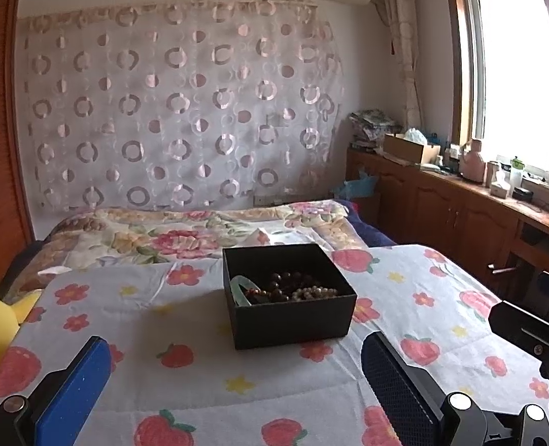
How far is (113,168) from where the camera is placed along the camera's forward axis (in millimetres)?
1898

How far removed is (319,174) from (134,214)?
145.9 centimetres

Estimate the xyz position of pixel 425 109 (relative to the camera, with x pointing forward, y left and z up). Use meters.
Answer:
(2.013, -1.134, 0.849)

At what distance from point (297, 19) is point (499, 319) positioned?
2.36 metres

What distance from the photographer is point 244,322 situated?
283 mm

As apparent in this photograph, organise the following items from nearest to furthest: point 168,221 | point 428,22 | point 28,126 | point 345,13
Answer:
1. point 168,221
2. point 28,126
3. point 428,22
4. point 345,13

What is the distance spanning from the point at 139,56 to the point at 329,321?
6.779 feet

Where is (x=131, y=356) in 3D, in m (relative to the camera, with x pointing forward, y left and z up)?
(0.269, 0.142, -0.134)

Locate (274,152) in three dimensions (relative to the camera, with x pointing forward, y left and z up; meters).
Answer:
(2.213, -0.004, 0.507)

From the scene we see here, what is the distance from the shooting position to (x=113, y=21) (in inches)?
61.31

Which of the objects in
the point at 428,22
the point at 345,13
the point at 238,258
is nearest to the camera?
the point at 238,258

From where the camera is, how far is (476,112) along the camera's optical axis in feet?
5.63

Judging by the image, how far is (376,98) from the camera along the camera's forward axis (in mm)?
2318

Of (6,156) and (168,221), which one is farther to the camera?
(168,221)

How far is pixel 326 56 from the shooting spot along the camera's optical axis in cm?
207.4

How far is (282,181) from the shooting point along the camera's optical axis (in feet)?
7.55

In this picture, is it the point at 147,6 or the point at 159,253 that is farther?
the point at 147,6

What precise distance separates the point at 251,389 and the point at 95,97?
6.875ft

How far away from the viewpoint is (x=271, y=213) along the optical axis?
4.892 feet

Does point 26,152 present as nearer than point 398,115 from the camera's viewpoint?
Yes

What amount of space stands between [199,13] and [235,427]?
2.24m

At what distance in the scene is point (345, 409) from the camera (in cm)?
23.1

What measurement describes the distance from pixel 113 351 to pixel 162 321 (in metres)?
0.07
